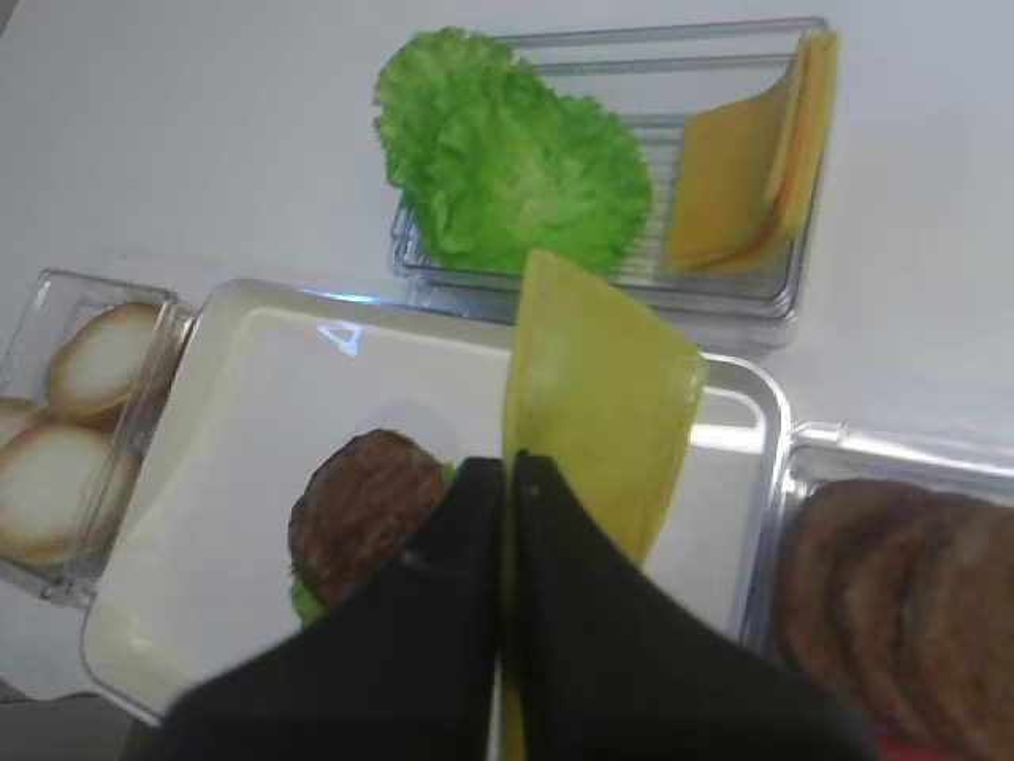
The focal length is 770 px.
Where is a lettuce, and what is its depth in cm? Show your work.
Pixel: (512, 167)
Endpoints: (375, 93), (625, 247)
Apparent size = √((625 − 375)² + (247 − 93)²) = 294 px
Actual size ≈ 14.3 cm
Depth = focal length × actual size / apparent size = 770 × 14.3 / 294 = 37.5 cm
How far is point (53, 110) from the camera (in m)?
0.699
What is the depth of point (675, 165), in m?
0.399
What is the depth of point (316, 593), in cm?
37.9
